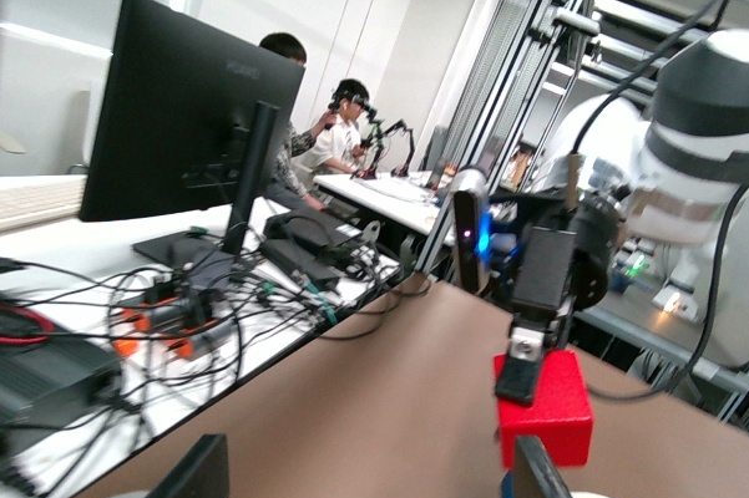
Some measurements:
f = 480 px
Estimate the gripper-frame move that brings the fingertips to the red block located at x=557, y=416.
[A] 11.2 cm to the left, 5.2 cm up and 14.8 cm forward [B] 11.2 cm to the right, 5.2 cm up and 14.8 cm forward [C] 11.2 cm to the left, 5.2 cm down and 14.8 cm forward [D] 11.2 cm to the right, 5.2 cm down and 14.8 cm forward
D
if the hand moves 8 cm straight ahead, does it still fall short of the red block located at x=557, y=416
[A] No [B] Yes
B
